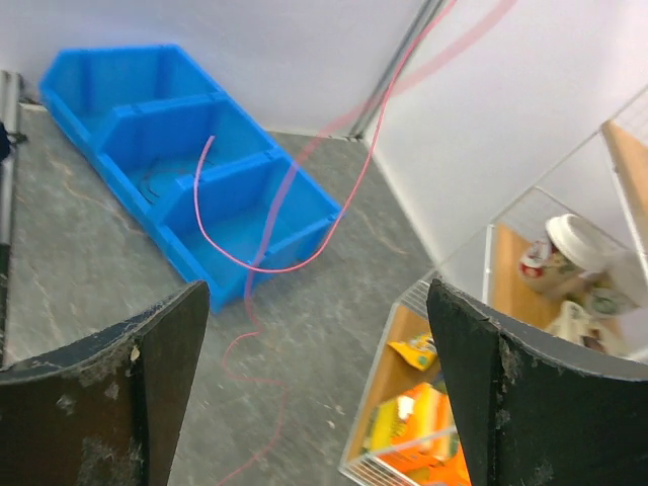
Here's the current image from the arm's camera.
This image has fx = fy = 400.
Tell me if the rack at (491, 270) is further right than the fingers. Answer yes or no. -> yes
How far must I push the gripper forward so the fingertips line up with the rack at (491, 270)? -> approximately 18.6 cm
